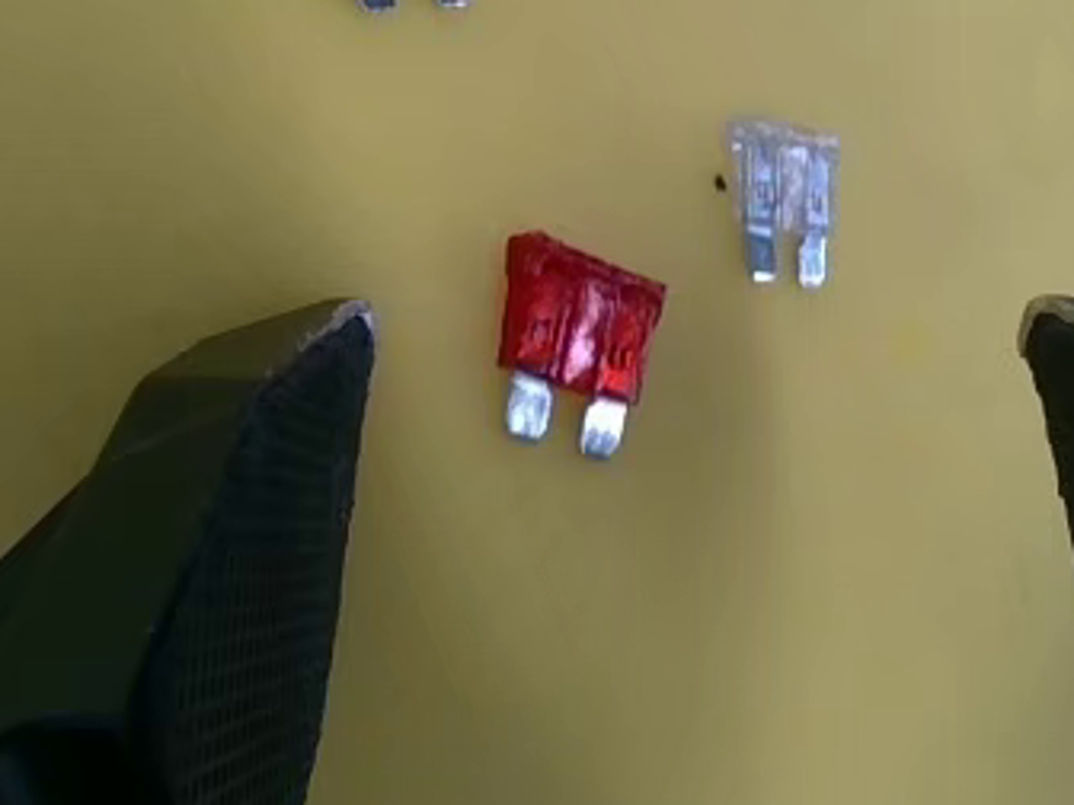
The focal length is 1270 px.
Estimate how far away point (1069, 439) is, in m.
0.097
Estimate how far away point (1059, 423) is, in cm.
9.9
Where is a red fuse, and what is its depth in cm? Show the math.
Location: (580, 314)
Edge pixels: (545, 431), (591, 255)
Span in the image = √((591 − 545)² + (431 − 255)²) = 182 px
Actual span ≈ 1.8 cm
Distance = focal length × actual span / span in the image = 1270 × 1.8 / 182 = 12.6 cm
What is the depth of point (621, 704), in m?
0.117
